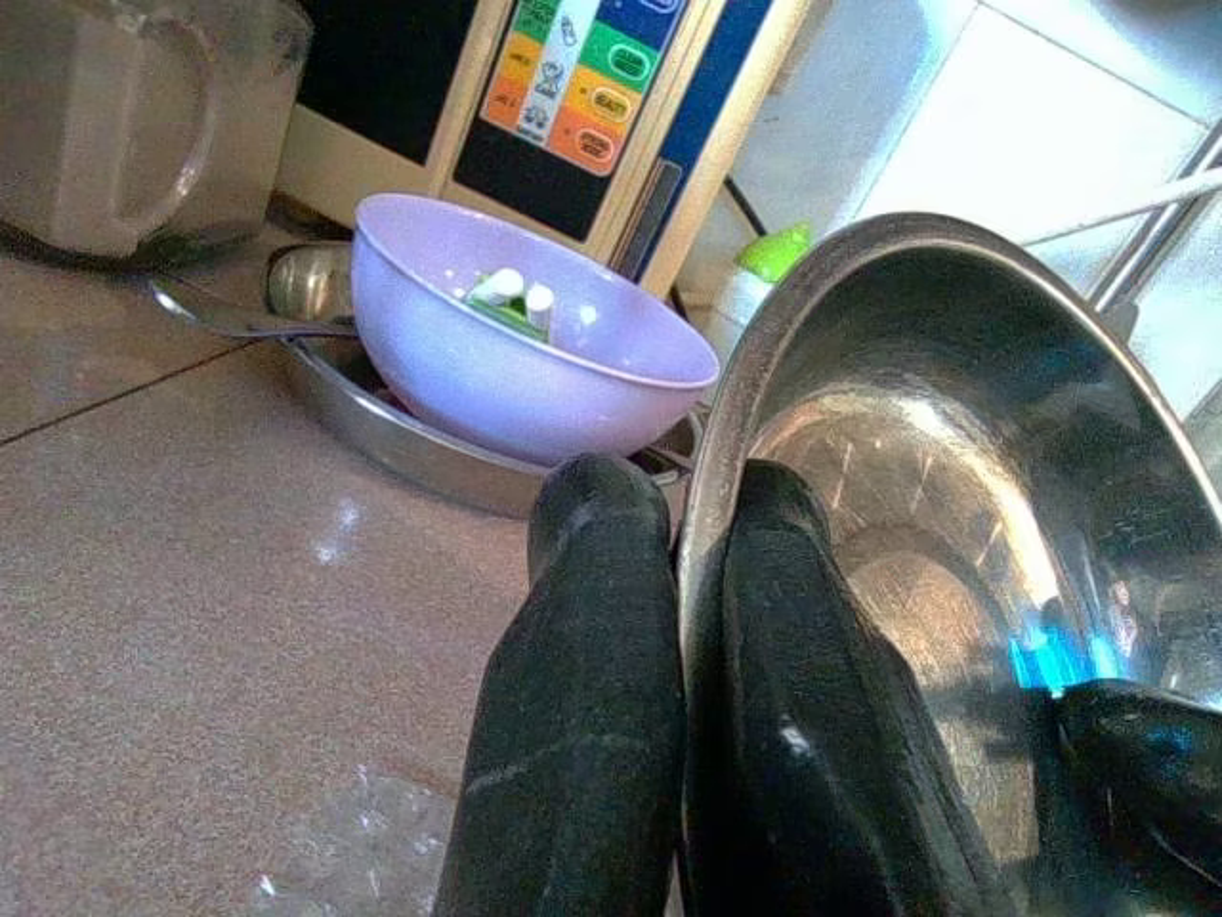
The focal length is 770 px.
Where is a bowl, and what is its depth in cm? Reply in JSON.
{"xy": [485, 377], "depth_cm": 23.0}
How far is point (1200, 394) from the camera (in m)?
0.53
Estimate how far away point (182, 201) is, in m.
0.28
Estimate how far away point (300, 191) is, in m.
0.38
